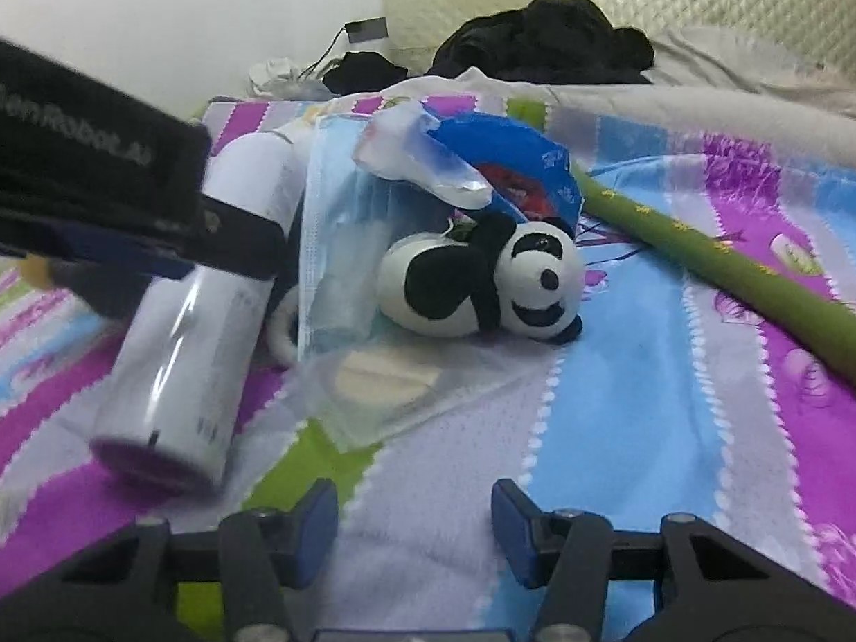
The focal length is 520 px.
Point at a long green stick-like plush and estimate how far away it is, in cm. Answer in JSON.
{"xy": [854, 350], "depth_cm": 19.9}
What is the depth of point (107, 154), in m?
0.074
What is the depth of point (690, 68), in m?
0.751
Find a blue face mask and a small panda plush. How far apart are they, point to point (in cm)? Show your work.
Blue face mask: pixel (354, 215), depth ≈ 31.3 cm
Small panda plush: pixel (515, 278), depth ≈ 24.4 cm
Offset in the image plane ≈ 10.1 cm
Depth offset = 31.3 - 24.4 = 6.9 cm
Total distance = √(offset in the image plane² + depth offset²) = √(10.1² + 6.9²) = 12.2 cm
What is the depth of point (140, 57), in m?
1.191
